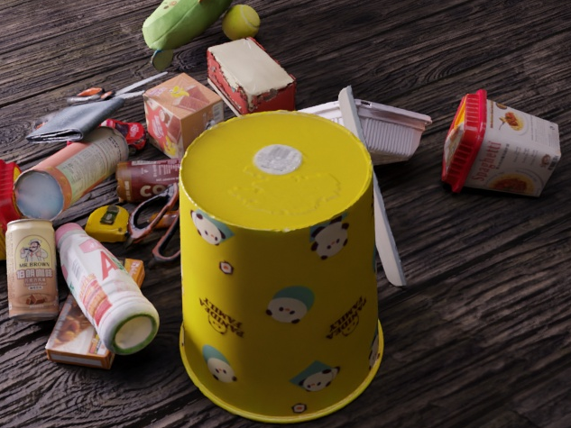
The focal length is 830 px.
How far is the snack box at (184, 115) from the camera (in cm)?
120.4
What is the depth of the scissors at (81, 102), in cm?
125.9
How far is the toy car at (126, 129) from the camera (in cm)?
123.5
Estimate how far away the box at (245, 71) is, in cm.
129.2
